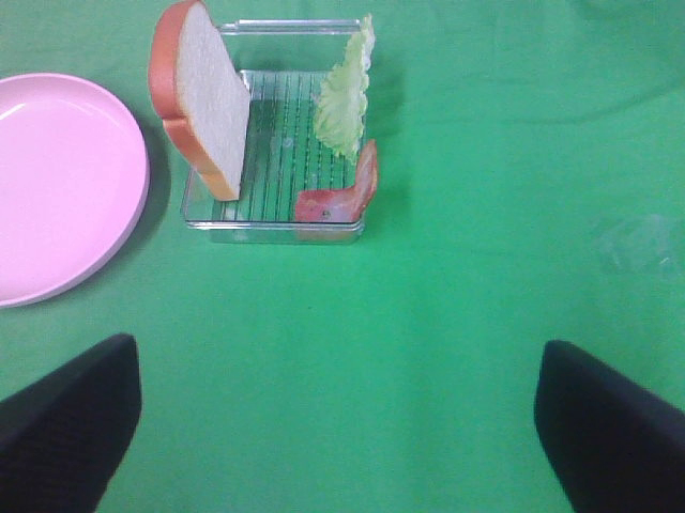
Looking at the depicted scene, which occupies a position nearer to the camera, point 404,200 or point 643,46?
point 404,200

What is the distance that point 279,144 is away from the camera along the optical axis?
463 mm

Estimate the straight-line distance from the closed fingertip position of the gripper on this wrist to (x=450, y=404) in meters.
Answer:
0.280

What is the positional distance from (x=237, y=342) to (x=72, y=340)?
0.123m

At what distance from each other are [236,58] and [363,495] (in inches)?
15.11

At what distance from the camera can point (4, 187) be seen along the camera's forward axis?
451mm

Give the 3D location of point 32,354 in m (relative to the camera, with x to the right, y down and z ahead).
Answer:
(-0.229, 0.086, 0.400)

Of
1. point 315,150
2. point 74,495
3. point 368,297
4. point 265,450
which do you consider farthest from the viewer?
point 315,150

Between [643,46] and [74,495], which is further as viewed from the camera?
[643,46]

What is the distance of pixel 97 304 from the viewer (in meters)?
0.413

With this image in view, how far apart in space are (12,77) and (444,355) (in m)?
0.425

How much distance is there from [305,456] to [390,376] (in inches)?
3.13

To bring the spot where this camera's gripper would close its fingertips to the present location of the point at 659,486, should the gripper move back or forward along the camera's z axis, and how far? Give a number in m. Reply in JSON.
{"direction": "back", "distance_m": 0.039}

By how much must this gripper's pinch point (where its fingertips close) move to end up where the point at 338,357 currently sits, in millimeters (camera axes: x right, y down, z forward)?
(-3, 56, 271)

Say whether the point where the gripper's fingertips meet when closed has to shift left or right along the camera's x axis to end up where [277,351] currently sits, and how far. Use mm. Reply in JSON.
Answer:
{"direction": "left", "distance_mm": 48}

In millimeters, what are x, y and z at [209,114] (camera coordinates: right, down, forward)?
(-95, -88, 382)

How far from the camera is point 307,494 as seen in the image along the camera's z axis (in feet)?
1.179

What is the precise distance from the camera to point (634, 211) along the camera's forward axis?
428mm

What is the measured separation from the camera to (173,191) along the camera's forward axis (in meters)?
0.448

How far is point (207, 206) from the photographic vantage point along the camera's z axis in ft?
1.445

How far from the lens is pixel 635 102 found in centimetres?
46.7

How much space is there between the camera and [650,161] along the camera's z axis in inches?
17.49

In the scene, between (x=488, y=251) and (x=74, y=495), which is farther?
(x=488, y=251)

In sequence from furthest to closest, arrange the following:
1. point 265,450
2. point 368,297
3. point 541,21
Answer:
point 541,21
point 368,297
point 265,450

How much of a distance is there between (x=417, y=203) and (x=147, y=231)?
0.221 m

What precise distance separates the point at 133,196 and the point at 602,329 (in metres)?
0.371

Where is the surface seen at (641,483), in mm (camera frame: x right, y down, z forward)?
(48, 39, 86)
